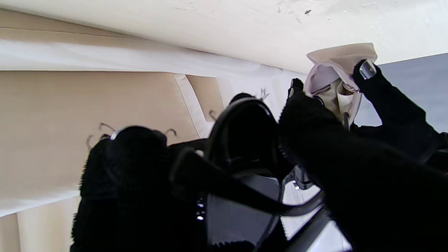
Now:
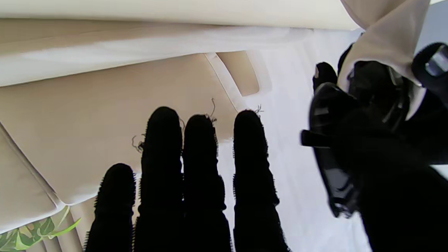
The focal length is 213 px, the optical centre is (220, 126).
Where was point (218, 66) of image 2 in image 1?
[185, 88]
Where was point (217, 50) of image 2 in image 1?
[187, 72]
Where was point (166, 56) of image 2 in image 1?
[132, 69]
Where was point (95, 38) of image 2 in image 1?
[55, 38]
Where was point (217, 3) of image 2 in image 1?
[191, 27]
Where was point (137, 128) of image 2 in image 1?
[84, 139]
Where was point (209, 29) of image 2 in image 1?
[182, 51]
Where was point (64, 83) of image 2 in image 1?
[6, 79]
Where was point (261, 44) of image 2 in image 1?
[231, 74]
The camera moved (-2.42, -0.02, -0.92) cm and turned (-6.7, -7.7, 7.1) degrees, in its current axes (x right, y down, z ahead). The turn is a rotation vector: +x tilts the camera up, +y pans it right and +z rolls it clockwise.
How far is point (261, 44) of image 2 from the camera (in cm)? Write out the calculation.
In image 1: (231, 74)
Lens distortion: small
Without the rotation = (231, 74) rotated by (6.7, 7.7, -7.1) degrees = (252, 43)
Shift in x = 252 − 261 = -9 px, too small to triangulate
Estimated depth ≈ 58.7 cm
